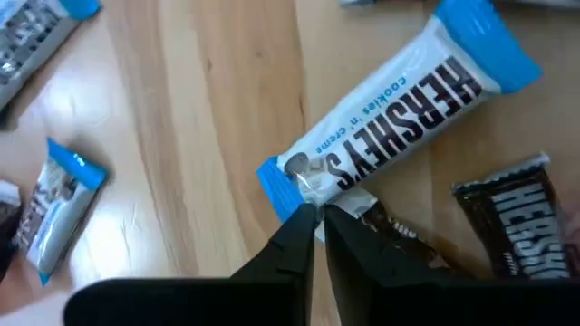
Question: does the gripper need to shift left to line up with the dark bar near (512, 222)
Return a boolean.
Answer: false

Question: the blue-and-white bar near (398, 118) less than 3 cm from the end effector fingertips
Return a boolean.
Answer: false

